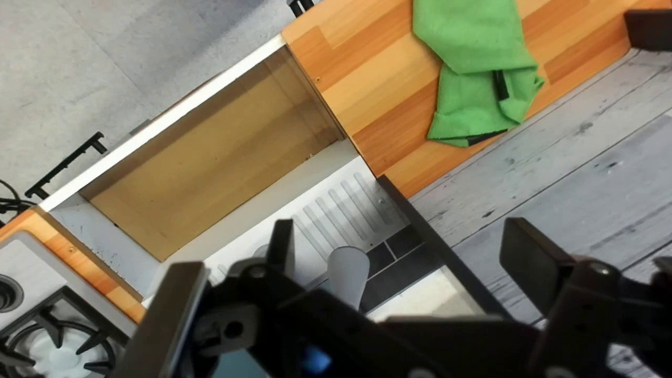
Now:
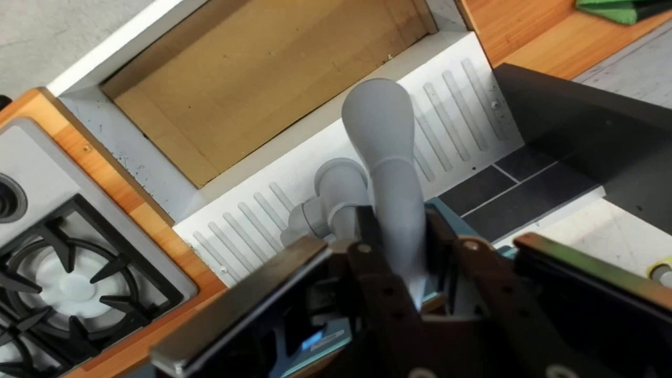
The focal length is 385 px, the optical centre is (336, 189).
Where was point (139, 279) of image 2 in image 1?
[115, 347]
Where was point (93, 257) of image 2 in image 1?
[78, 334]
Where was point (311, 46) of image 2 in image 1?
[248, 152]
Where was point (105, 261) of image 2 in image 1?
[87, 336]
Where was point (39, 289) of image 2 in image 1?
[33, 362]
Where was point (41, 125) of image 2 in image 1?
[35, 235]
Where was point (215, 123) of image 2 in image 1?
[173, 211]
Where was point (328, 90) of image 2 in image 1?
[263, 182]
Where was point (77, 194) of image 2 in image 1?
[65, 286]
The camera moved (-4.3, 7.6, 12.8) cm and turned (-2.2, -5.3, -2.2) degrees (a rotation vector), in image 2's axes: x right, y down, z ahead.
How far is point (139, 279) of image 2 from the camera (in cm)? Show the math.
In image 1: (115, 347)
Lens distortion: small
Corrected for the turn = (115, 347) rotated by (2.2, 5.3, 2.2) degrees = (158, 316)
Shift in y = 316 - 279 = 37 px
Pixels from centre = 316 - 189 = 127 px
Depth = (focal length * move down - pixels from centre * move ahead) / shift = (385 * 7.6 - 127 * 12.8) / 37 = (2926 - 1625.6) / 37 = 1300.4 / 37 = 35.1 cm
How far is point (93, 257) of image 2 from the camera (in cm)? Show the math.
In image 1: (78, 334)
Lens distortion: small
Corrected for the turn = (78, 334) rotated by (2.2, 5.3, 2.2) degrees = (125, 301)
Shift in y = 301 - 257 = 44 px
Pixels from centre = 301 - 189 = 112 px
Depth = (focal length * move down - pixels from centre * move ahead) / shift = (385 * 7.6 - 112 * 12.8) / 44 = (2926 - 1433.6) / 44 = 1492.4 / 44 = 33.9 cm
